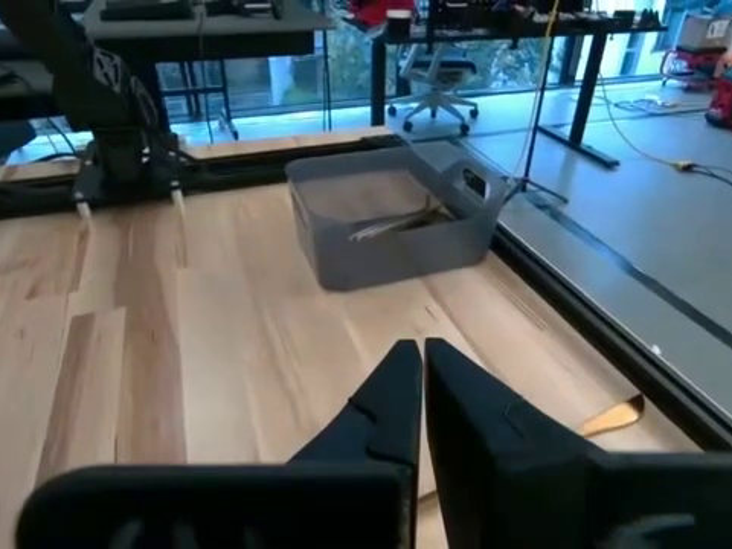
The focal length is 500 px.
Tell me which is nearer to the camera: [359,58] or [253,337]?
[253,337]

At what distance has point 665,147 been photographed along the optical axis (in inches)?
127.39

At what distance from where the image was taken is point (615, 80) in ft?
13.695

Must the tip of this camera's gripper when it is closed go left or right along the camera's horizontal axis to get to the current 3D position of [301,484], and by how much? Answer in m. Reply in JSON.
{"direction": "left", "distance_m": 0.017}

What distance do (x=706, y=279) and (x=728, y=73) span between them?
2451 millimetres

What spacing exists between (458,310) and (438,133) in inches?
123.57

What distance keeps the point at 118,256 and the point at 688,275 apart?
7.243ft

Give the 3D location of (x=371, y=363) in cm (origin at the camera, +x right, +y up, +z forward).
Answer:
(0.4, -7.0, 38.7)

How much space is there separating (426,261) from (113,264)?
0.315 m

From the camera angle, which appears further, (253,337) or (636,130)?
(636,130)

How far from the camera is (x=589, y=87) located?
3075 millimetres

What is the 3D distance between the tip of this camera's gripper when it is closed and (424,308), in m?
0.339

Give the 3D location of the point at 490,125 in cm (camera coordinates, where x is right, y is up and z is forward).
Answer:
(89.2, 106.5, 353.1)

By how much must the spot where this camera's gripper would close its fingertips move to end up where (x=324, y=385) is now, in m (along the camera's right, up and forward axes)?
(-0.043, -0.064, 0.259)

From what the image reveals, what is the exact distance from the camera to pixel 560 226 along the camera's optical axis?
2.373m

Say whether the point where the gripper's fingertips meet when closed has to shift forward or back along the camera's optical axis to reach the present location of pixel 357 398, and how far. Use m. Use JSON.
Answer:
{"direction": "back", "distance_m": 0.034}

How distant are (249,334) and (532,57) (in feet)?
12.362

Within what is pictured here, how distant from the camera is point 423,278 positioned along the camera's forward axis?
0.483 metres

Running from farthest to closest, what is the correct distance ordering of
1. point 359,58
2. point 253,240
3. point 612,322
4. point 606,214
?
point 359,58, point 606,214, point 253,240, point 612,322

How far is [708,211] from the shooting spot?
2508 mm

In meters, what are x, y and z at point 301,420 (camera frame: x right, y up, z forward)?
(-0.045, -0.101, 0.342)

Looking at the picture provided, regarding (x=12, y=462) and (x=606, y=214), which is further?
(x=606, y=214)

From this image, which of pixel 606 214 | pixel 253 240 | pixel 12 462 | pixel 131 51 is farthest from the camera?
pixel 606 214

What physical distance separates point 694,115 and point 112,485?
473.1cm

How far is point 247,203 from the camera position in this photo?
616 millimetres

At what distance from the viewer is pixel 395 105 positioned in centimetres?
357.4

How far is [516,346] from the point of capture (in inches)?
15.86
